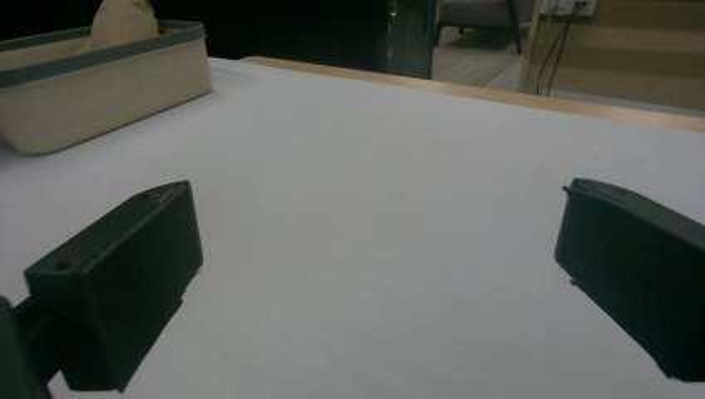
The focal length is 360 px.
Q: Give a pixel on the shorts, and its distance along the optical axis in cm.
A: not in view
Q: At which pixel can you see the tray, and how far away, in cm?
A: [100, 92], 40 centimetres
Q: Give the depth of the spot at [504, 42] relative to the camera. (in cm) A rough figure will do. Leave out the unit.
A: 332
